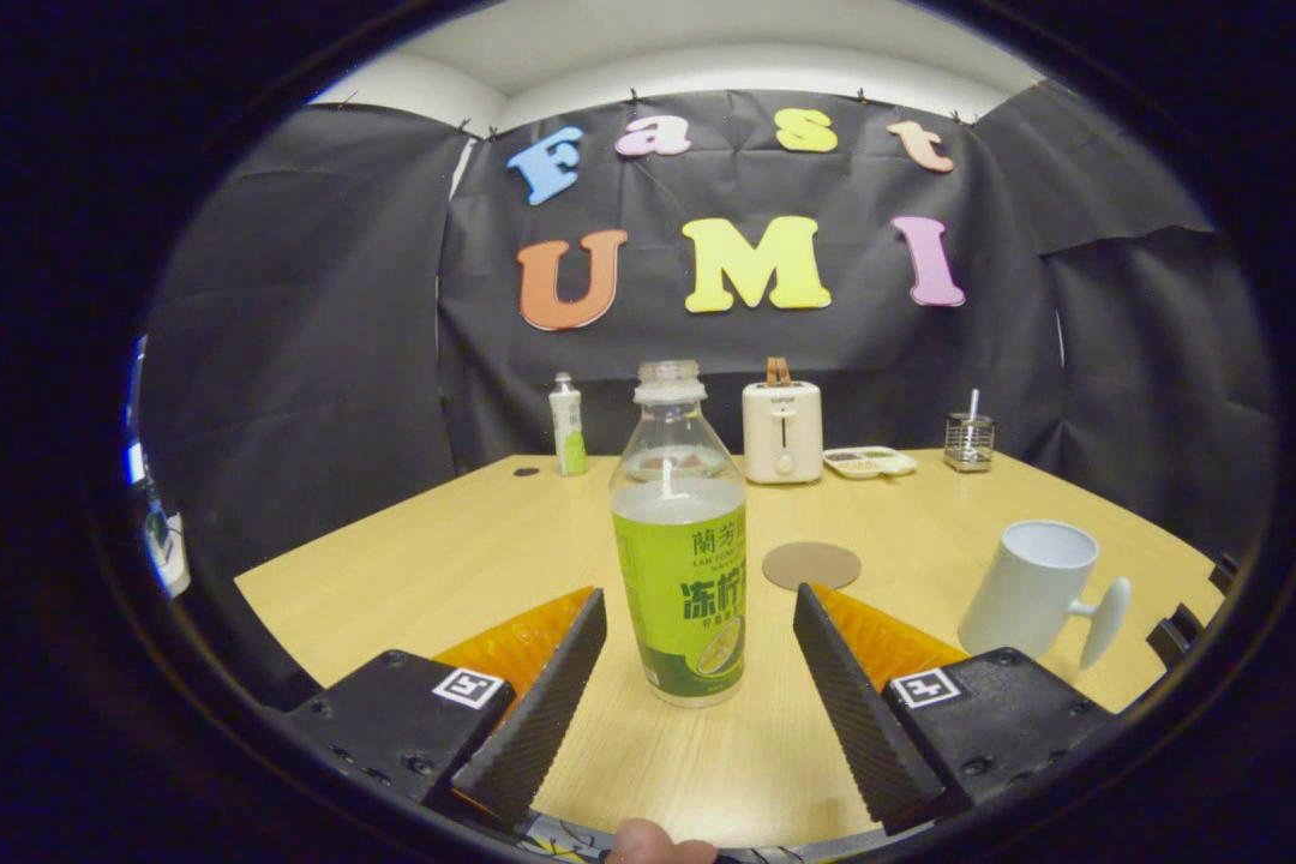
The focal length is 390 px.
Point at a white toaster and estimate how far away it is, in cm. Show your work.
Location: (783, 406)
Opposite edges: (744, 432), (822, 432)
Span in the image = 822 − 744 = 78 px
True span ≈ 12.0 cm
Distance = focal length × true span ÷ span in the image = 390 × 12.0 ÷ 78 = 60.0 cm
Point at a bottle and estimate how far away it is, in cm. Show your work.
Location: (676, 484)
Opposite edges: (617, 540), (744, 527)
Span in the image = √((744 − 617)² + (540 − 527)²) = 128 px
True span ≈ 5.2 cm
Distance = focal length × true span ÷ span in the image = 390 × 5.2 ÷ 128 = 15.8 cm
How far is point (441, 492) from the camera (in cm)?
57.6
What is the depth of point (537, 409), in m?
0.900
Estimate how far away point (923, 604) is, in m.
0.249
